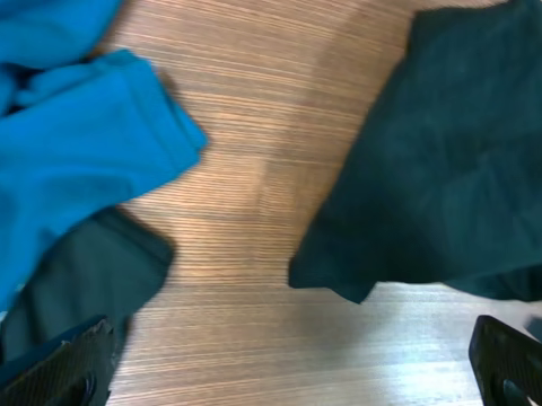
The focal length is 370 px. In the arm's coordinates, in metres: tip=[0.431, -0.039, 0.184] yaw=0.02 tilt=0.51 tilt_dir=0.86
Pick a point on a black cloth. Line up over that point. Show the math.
Black cloth: at (101, 272)
Spot straight below the gripper: (206, 226)
Error right in the image ≈ -0.071 m
Error up in the image ≈ -0.025 m
Image right, in the arm's axes = (cos(yaw), sin(yaw)) = (cos(0.02), sin(0.02)) = (1.000, 0.020)
Image up, in the arm's axes = (-sin(yaw), cos(yaw)) = (-0.020, 1.000)
Move = error right * image right + error up * image up = -0.071 * (1.000, 0.020) + (-0.025) * (-0.020, 1.000) = (-0.070, -0.026) m
Target = tip + move = (0.431, -0.039) + (-0.070, -0.026) = (0.361, -0.065) m
Distance to move = sqrt((-0.070)^2 + (-0.026)^2) = 0.075 m
Already lined up (within 0.02 m)? 0.075 >= 0.02, so no
